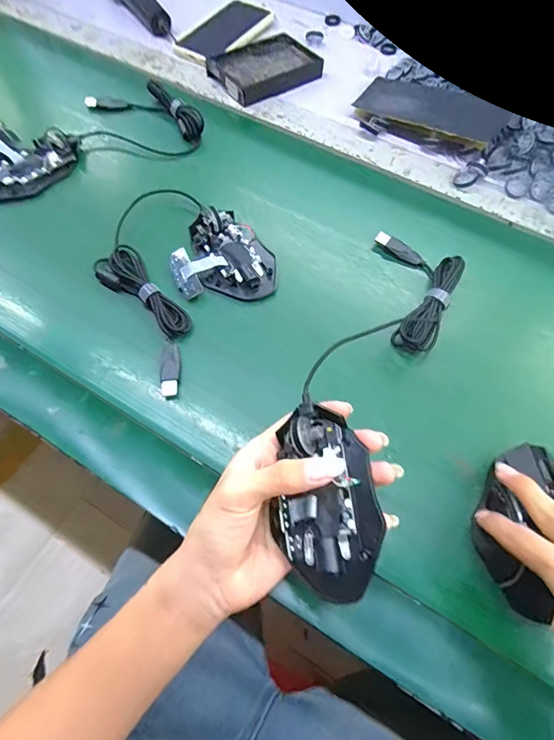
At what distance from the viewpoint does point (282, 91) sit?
549 millimetres

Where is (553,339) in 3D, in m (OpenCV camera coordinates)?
(0.267, -0.030, 0.398)

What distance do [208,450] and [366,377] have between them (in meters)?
0.158

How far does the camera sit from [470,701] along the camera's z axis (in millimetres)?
267

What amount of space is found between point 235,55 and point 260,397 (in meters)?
0.496

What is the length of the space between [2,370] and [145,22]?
0.561 metres

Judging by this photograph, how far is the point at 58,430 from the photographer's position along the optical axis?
335mm

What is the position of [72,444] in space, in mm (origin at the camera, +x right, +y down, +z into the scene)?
(-164, 60, 332)

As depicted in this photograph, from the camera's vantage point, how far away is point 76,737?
0.860ft

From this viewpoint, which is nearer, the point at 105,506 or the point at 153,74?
the point at 153,74

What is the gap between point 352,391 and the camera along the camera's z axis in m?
0.383

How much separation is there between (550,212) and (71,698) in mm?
619

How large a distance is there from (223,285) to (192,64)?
39.4 centimetres

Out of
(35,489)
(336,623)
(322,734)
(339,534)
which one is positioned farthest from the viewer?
(35,489)

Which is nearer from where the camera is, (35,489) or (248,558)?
(248,558)

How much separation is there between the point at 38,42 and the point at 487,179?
0.701 m

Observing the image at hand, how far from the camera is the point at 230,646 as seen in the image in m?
0.449

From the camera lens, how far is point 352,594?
241 mm

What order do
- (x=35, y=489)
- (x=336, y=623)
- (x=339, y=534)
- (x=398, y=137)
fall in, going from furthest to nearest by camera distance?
(x=35, y=489) > (x=398, y=137) > (x=336, y=623) > (x=339, y=534)

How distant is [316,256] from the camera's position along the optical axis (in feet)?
1.400

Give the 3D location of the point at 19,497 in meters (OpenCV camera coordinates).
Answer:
(-0.627, 0.310, 1.002)

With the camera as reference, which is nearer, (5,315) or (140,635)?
(140,635)

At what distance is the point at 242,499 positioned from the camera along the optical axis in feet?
0.809
